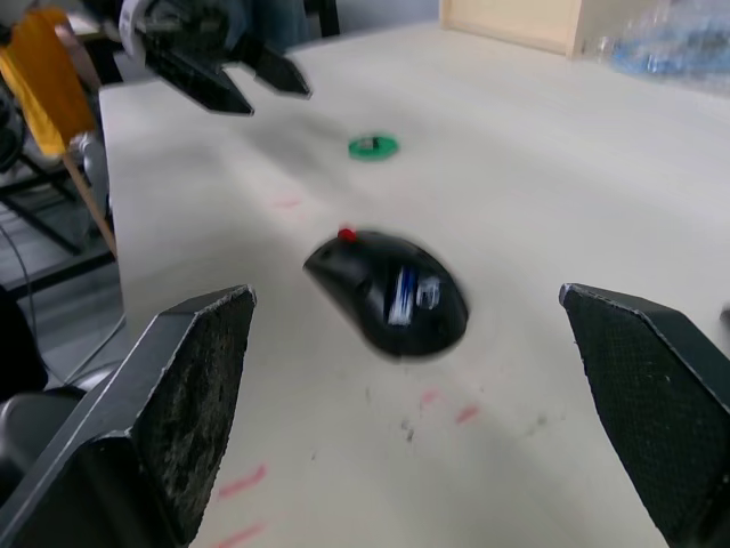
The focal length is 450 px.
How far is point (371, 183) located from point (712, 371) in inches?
12.77

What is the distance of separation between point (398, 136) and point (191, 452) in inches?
16.23

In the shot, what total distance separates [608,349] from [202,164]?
422 millimetres

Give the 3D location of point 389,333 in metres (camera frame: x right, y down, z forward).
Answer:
(0.013, 0.033, 0.223)

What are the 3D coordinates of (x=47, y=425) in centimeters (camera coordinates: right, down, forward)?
(-25.3, 12.7, 35.2)

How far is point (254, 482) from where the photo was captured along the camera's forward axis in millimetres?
181

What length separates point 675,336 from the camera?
0.07 metres

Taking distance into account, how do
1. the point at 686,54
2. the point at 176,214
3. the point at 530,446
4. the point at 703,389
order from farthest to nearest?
the point at 686,54
the point at 176,214
the point at 530,446
the point at 703,389

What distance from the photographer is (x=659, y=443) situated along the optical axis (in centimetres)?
6.9

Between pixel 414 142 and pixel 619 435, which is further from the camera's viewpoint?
pixel 414 142

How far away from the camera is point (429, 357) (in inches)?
8.84

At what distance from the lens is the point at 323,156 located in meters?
0.42

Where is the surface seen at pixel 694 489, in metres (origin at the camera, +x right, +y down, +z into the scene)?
(0.048, 0.032, 0.063)

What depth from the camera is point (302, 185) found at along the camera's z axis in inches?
14.97

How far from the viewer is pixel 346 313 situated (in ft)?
0.82

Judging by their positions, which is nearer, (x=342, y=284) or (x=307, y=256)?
(x=342, y=284)

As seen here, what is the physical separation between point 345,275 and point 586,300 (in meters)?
0.17

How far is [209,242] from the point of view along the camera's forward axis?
1.073 feet

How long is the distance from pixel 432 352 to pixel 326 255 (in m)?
0.09

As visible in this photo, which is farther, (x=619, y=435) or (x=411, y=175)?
(x=411, y=175)

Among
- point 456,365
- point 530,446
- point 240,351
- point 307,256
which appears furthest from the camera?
point 307,256

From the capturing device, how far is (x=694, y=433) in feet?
0.20

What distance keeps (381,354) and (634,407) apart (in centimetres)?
16.0
